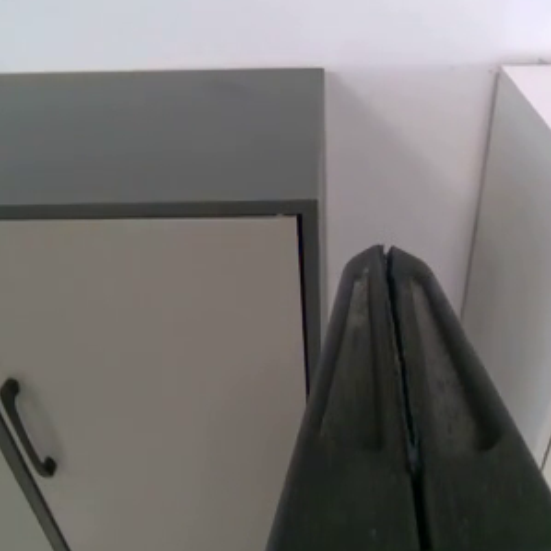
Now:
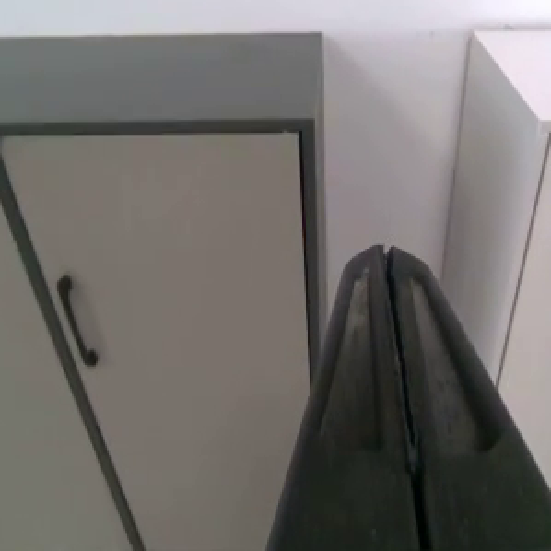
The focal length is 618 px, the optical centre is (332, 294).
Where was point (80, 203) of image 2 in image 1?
[22, 299]
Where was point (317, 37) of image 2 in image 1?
[318, 75]
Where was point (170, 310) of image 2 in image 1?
[141, 416]
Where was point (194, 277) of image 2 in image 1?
[169, 380]
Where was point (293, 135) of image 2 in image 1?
[291, 219]
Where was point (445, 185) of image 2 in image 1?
[464, 235]
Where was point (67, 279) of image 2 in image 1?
[12, 383]
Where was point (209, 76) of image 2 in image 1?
[185, 132]
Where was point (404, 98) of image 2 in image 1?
[418, 140]
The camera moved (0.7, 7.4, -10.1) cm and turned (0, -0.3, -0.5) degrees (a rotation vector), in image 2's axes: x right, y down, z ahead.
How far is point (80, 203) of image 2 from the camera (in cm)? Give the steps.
Same point in image 1: (22, 299)
Lens distortion: small
Corrected for the turn = (22, 299) rotated by (0, 0.3, 0.5) degrees = (26, 296)
Parallax in y = 296 - 203 = 93 px
Pixels from centre = 296 - 294 = 2 px
Depth = (focal length * move down - pixels from centre * move ahead) / parallax = (618 * 7.4 - 2 * (-10.1)) / 93 = (4573.2 - (-20.2)) / 93 = 4593.4 / 93 = 49.4 cm
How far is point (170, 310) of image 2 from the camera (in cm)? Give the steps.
Same point in image 1: (141, 416)
Lens distortion: small
Corrected for the turn = (141, 416) rotated by (0, 0.3, 0.5) degrees = (143, 414)
Parallax in y = 414 - 310 = 104 px
Pixels from centre = 414 - 294 = 120 px
Depth = (focal length * move down - pixels from centre * move ahead) / parallax = (618 * 7.4 - 120 * (-10.1)) / 104 = (4573.2 - (-1212)) / 104 = 5785.2 / 104 = 55.6 cm
